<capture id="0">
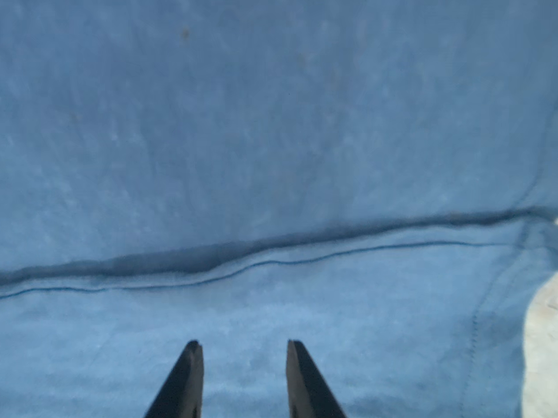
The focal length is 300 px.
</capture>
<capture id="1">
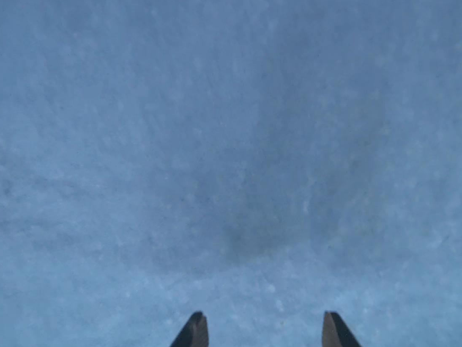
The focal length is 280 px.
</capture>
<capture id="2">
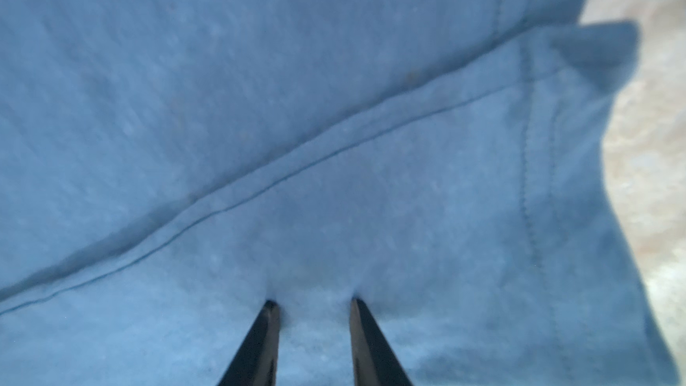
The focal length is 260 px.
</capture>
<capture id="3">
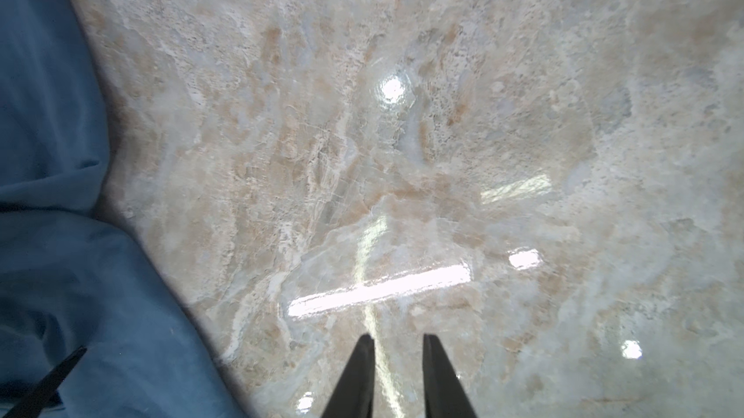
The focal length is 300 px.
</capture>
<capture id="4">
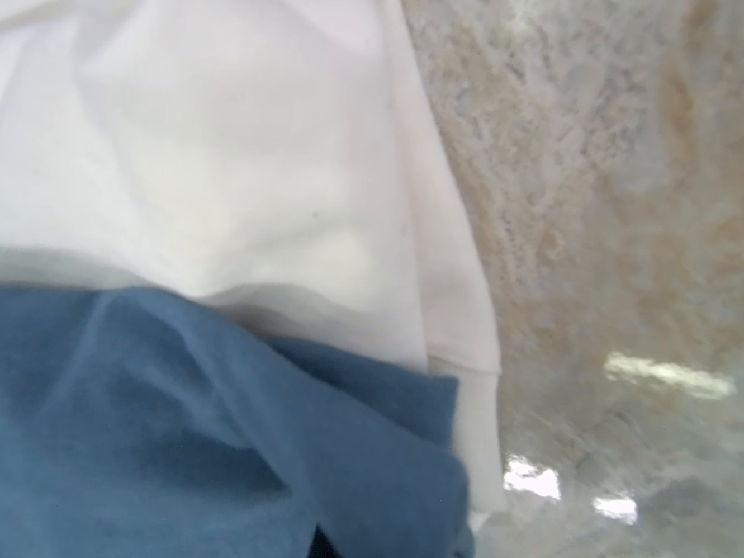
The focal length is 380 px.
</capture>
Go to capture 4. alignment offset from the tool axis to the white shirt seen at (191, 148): 2 inches left / 3 inches up
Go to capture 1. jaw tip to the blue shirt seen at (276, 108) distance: 3 inches
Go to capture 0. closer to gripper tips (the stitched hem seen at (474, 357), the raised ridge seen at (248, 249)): the raised ridge
